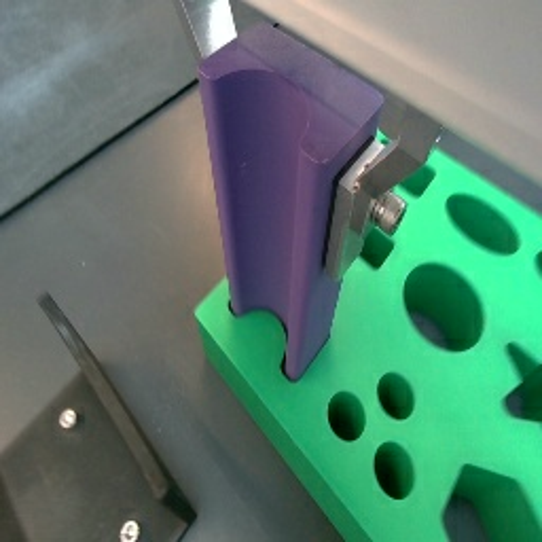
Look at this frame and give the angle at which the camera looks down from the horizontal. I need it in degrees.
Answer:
54°.
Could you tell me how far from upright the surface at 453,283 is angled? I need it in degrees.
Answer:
4°.
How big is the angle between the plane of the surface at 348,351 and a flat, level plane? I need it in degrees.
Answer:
1°.
